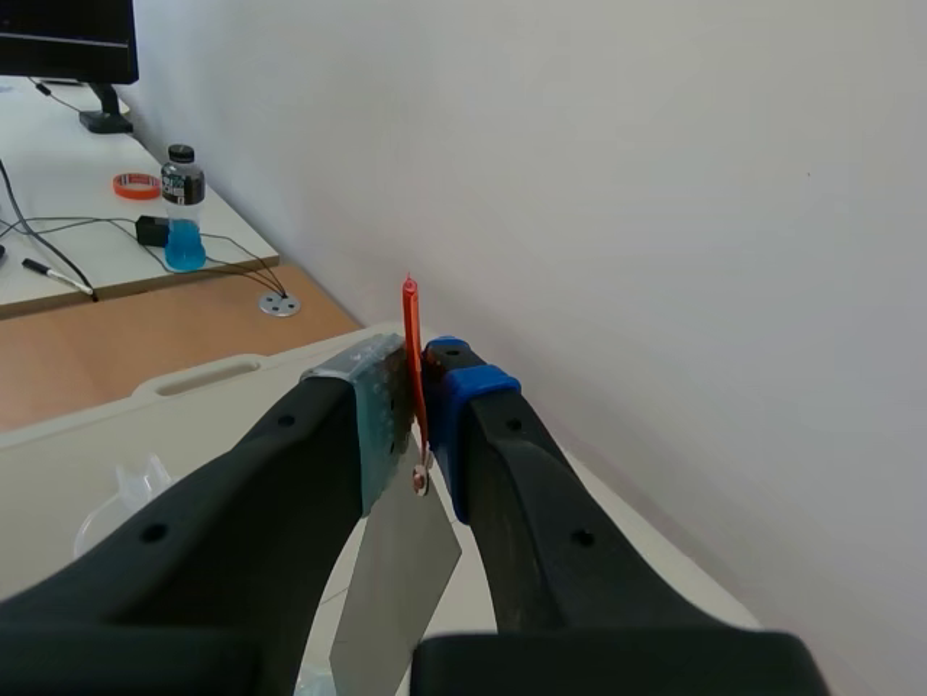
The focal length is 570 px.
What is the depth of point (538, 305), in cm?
76.4
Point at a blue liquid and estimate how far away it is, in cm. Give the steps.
Location: (184, 253)
Opposite edges: (185, 219), (185, 270)
Apparent size = 270 − 219 = 51 px
Actual size ≈ 9.2 cm
Distance = focal length × actual size / apparent size = 570 × 9.2 / 51 = 102.8 cm
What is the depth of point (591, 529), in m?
0.067
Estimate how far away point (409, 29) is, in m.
0.778
